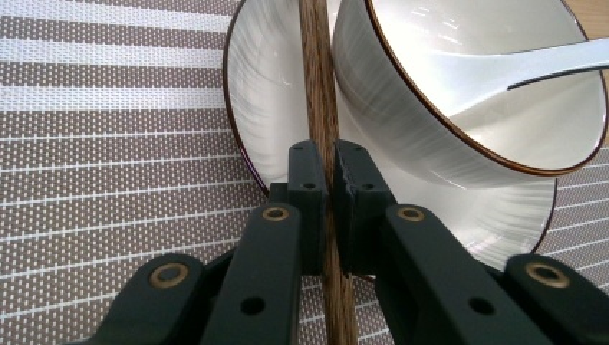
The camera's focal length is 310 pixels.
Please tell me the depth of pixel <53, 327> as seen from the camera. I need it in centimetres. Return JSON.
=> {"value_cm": 10.5}
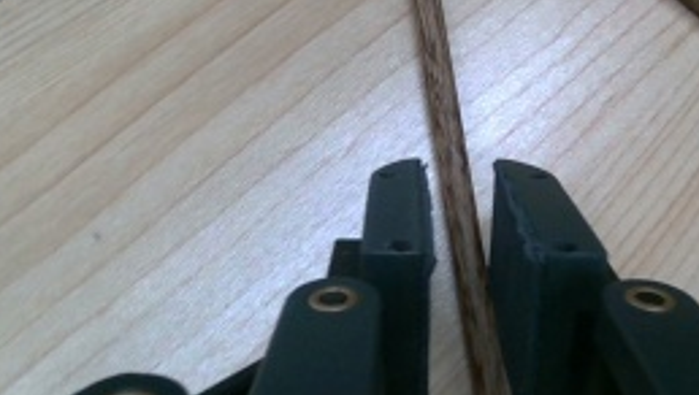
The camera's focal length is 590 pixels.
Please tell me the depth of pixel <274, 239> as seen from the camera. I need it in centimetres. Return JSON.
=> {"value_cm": 11.5}
